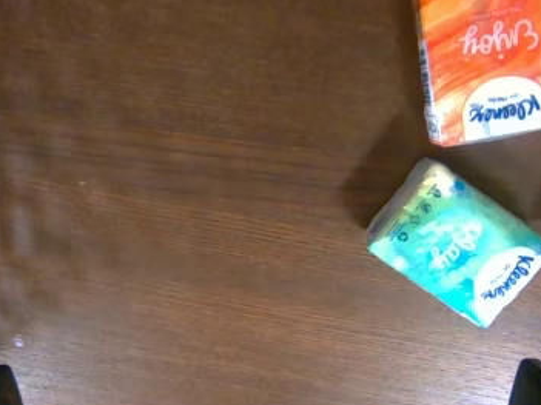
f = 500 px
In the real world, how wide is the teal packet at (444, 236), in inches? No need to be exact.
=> 2 inches
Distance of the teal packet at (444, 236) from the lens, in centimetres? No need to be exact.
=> 24 centimetres
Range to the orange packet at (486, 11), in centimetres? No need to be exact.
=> 21 centimetres
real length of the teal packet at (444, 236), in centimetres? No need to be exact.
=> 8 centimetres
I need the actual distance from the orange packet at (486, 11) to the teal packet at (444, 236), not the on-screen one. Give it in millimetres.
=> 100 millimetres
